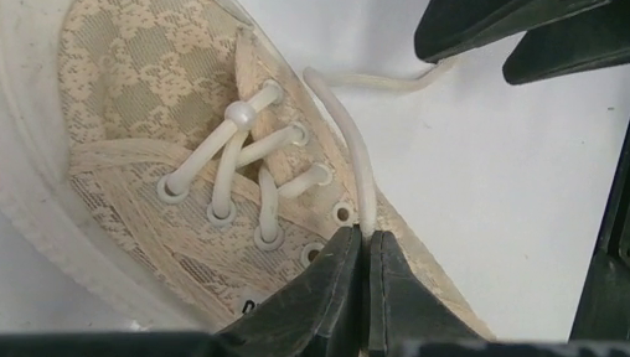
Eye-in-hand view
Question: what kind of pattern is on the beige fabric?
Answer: It has a lacy, floral-looking pattern.

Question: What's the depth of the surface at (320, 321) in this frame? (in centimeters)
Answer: 8.4

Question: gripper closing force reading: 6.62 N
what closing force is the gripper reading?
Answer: The gripper's closing force reads 6.62 N.

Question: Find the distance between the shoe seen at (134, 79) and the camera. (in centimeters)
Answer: 17.6

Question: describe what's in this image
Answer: A dark gripper is holding the end of a cream lace on a partly laced beige lace-patterned shoe, with a white surface behind it.

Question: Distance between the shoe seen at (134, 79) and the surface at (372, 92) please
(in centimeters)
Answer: 12.8

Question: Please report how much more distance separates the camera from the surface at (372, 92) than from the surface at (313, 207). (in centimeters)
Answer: 9.1

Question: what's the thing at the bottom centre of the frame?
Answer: It's a pair of dark gripper jaws closed around a lace.

